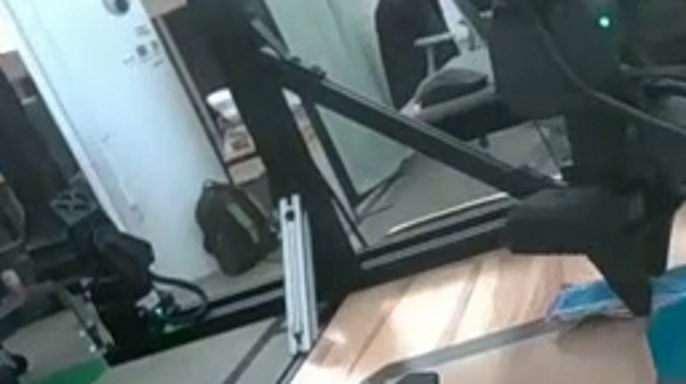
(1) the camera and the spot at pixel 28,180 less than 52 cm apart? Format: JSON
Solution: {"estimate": false}
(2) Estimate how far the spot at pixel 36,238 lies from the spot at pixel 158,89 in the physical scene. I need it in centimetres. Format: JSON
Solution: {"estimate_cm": 310.0}
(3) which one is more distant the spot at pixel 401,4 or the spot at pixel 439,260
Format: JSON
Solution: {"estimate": "spot at pixel 401,4"}
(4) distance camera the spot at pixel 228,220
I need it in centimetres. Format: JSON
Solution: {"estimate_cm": 364.8}
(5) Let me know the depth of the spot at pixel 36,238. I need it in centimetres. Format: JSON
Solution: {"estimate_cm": 83.7}
